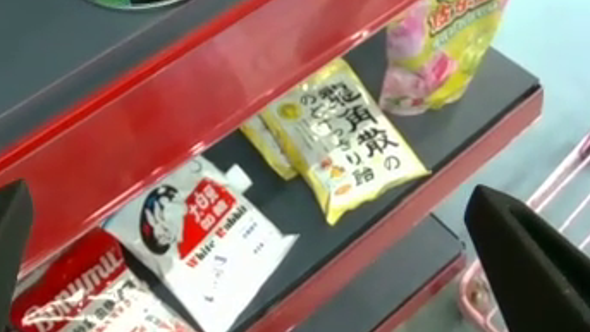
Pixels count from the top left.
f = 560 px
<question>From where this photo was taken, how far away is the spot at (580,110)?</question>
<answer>137.7cm</answer>
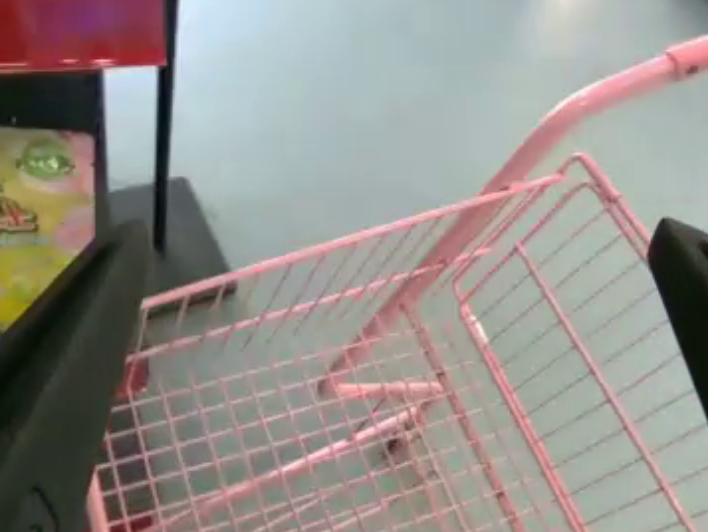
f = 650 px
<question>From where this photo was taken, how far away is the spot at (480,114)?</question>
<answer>186.8cm</answer>
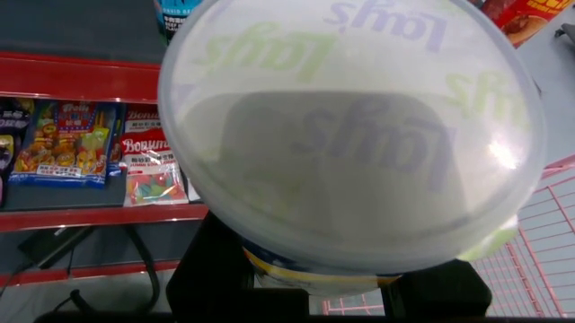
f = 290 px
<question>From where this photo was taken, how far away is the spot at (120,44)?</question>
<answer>29.0cm</answer>
